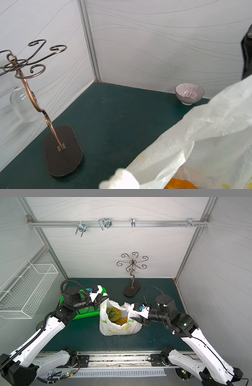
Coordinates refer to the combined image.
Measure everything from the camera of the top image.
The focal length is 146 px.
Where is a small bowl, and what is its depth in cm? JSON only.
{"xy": [189, 94], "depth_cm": 64.0}
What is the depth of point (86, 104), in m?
0.726
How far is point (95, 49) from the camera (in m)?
0.826
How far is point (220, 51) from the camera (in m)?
0.580
